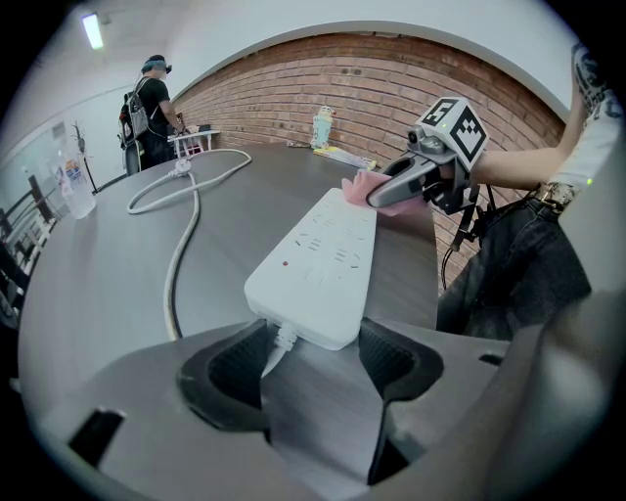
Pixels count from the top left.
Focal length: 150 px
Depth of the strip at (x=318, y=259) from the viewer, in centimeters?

12.2

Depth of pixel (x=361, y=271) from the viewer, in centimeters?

12.1

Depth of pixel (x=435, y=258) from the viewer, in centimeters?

20.6

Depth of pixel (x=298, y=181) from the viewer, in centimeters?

31.8

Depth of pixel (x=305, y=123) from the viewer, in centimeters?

76.4

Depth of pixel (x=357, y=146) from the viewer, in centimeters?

68.0

